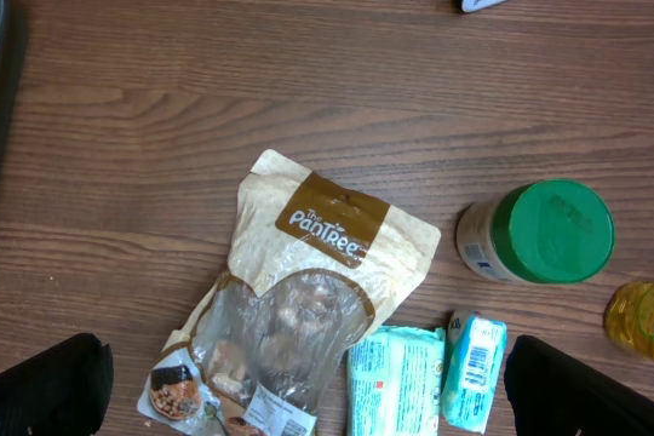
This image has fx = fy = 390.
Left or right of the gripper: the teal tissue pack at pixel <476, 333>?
Right

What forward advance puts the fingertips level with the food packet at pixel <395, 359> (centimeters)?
About 14.3 centimetres

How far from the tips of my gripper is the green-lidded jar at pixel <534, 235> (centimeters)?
About 20.9 centimetres

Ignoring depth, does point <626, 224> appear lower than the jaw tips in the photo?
No

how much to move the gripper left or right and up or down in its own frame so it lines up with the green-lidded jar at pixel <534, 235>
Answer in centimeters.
14.8 centimetres to the right and 4.3 centimetres down

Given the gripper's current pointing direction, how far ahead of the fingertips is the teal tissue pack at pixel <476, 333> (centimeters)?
About 13.6 centimetres

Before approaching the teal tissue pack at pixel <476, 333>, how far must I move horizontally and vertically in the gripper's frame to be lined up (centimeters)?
12.4 centimetres to the right and 11.6 centimetres down

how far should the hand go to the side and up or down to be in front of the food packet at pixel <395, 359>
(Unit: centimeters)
7.4 centimetres to the right and 14.7 centimetres down

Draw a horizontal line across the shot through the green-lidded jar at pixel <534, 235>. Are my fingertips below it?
Yes

